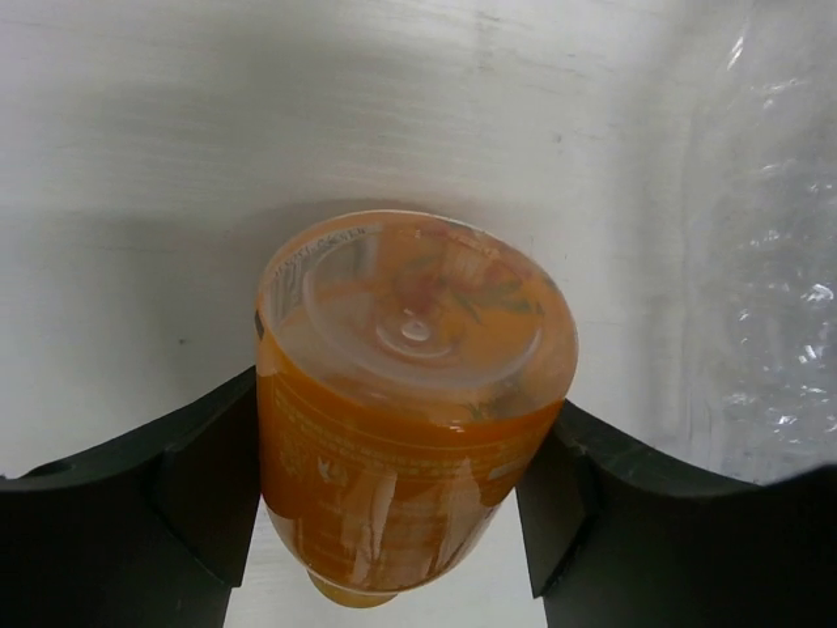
The orange bottle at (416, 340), left or right of the fingertips, and how much?
0.7 cm right

